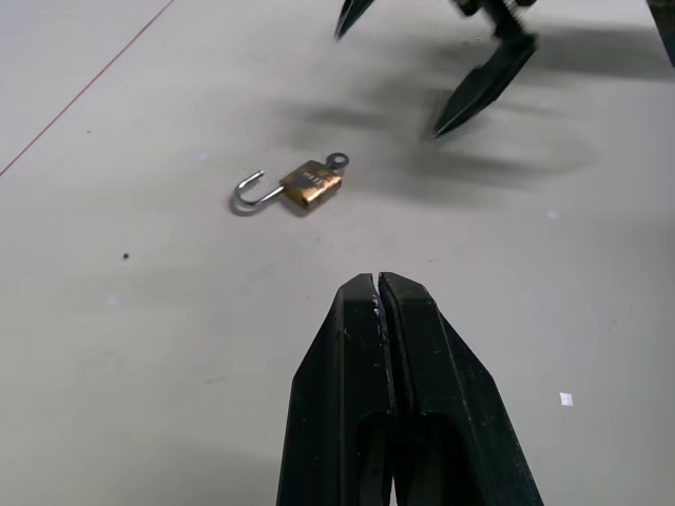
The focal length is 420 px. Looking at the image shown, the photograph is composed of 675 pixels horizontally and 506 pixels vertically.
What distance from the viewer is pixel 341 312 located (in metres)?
0.076

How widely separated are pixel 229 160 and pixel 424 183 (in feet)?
0.329

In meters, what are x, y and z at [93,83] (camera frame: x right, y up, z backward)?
(-0.152, 0.107, -0.256)

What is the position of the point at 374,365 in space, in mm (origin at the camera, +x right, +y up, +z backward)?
(6, -17, -66)

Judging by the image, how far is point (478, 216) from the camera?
7.75 inches

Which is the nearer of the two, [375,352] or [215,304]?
[375,352]

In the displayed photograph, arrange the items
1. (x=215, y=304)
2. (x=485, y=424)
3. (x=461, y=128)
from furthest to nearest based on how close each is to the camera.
(x=461, y=128) > (x=215, y=304) > (x=485, y=424)

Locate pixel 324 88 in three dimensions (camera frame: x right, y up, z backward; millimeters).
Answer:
(-8, 102, -253)

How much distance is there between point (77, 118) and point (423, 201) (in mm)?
201

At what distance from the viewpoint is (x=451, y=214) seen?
0.197m

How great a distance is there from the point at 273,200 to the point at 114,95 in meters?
0.136

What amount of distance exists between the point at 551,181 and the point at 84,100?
26.9 cm

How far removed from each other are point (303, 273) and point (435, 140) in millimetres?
109

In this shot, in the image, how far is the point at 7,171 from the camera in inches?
8.28

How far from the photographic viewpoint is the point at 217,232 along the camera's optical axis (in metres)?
0.188

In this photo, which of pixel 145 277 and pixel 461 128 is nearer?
pixel 145 277

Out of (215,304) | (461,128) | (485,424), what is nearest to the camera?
(485,424)

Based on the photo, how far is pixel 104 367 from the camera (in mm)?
149

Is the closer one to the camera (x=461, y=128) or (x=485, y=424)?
(x=485, y=424)

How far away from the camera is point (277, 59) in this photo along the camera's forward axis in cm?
27.1

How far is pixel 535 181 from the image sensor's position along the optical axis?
0.212 metres

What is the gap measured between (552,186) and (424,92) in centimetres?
9.4

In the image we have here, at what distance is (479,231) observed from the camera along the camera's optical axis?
0.629ft
